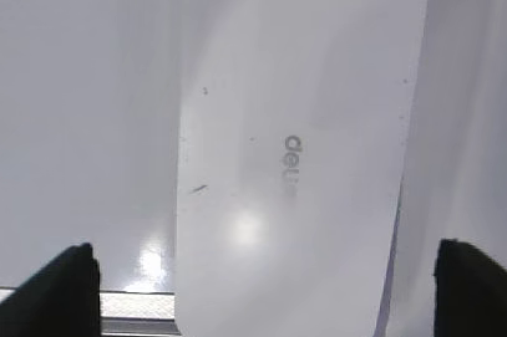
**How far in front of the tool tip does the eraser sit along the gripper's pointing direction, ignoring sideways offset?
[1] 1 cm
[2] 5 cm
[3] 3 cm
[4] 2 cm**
2

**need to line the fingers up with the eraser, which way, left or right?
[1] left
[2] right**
2

